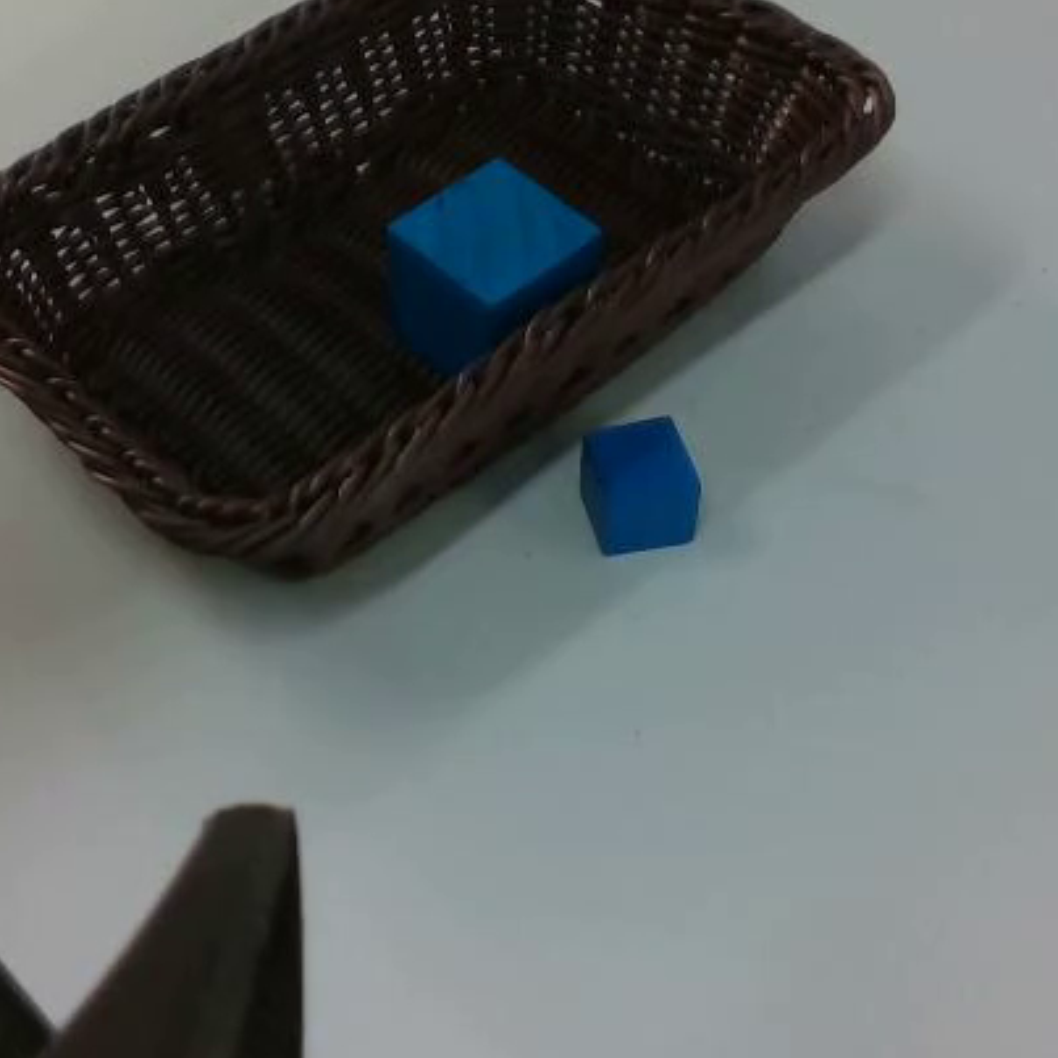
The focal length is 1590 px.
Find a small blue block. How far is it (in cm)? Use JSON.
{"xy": [641, 489], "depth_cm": 48.2}
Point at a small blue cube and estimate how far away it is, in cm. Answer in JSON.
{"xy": [484, 253], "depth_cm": 50.1}
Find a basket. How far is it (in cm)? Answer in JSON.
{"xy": [164, 279], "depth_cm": 57.9}
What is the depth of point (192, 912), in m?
0.098
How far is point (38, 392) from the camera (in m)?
0.471
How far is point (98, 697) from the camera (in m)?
0.479
